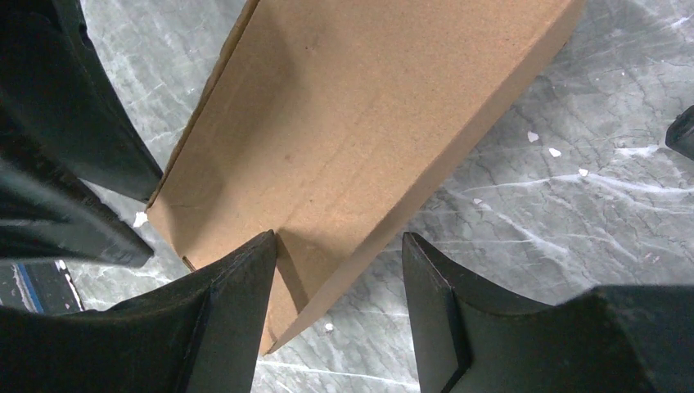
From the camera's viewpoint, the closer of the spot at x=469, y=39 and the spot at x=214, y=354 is the spot at x=214, y=354.
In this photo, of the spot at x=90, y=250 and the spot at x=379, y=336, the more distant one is the spot at x=379, y=336.
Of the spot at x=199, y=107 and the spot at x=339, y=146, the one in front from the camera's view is the spot at x=339, y=146.
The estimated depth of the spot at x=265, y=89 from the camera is 0.14 metres.
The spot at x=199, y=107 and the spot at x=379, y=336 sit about 0.15 metres from each other.
